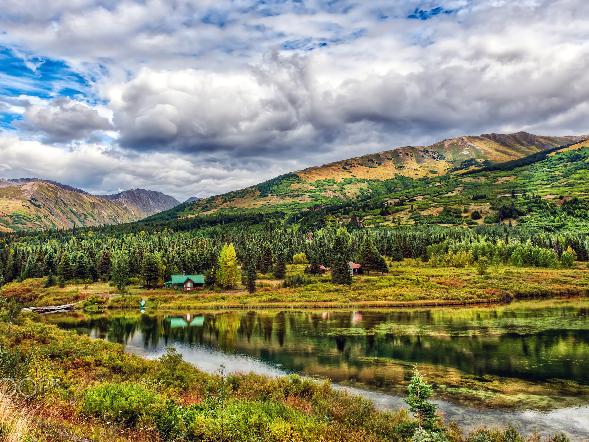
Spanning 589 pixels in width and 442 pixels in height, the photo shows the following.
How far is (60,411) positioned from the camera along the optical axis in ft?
38.5

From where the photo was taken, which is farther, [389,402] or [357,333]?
[357,333]

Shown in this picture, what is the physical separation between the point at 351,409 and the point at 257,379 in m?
8.11

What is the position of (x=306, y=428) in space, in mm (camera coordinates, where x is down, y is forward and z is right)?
(8959, 13923, 524)

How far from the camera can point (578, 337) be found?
123ft

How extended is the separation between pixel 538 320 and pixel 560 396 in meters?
28.7

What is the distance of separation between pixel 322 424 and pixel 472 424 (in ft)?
32.7

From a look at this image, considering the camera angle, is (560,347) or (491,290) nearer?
(560,347)

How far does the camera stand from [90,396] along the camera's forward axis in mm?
13297

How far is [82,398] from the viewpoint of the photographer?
44.7ft

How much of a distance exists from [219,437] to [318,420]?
5.56 m

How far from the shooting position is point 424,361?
30706mm

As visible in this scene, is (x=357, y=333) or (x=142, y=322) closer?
(x=357, y=333)

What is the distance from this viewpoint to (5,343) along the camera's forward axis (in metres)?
23.2

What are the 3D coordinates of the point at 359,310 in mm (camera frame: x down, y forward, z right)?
(16844, 60698, 12093)

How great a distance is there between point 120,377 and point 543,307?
65.9 m

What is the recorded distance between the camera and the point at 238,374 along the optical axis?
2466cm

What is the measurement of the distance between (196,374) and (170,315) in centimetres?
4285

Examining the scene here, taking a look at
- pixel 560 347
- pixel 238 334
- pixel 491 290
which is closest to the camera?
pixel 560 347

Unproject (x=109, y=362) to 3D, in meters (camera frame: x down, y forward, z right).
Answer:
(10.92, 24.64, -14.23)

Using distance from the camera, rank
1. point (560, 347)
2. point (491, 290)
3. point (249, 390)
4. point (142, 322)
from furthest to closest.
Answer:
1. point (491, 290)
2. point (142, 322)
3. point (560, 347)
4. point (249, 390)

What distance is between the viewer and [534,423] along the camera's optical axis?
62.1ft

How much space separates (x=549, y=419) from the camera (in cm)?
1954
